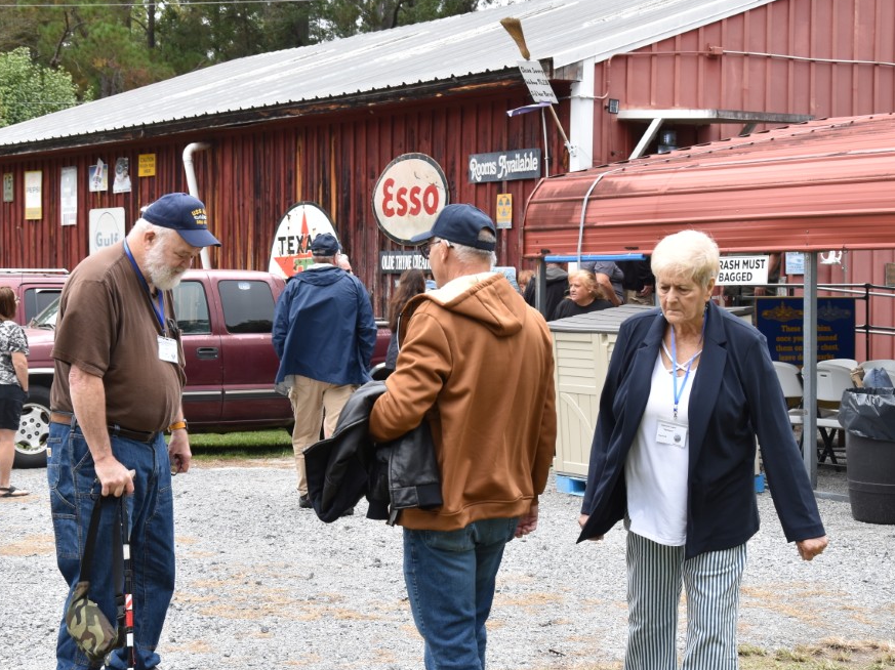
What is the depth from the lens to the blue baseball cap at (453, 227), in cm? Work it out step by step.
Opposite edges: (411, 240), (495, 249)
True size across the line of sight ≈ 27.2 cm
Apparent size = sqrt((495 - 411)^2 + (249 - 240)^2) = 84 px
Focal length ≈ 1870 px
Depth = focal length * true size / apparent size = 1870 * 27.2 / 84 = 605.5 cm
